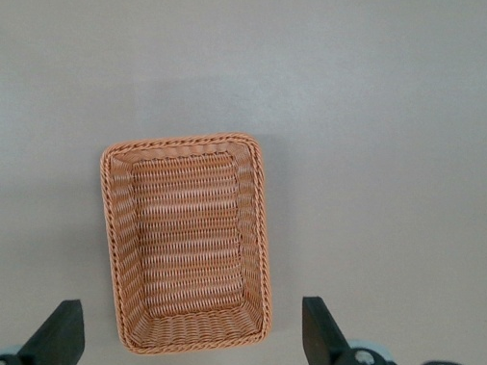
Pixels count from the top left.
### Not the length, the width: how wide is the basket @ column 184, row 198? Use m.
About 0.242 m.

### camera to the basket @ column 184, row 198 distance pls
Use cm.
Close to 62.7 cm.

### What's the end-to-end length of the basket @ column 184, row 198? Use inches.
Best guess, 13.5 in.

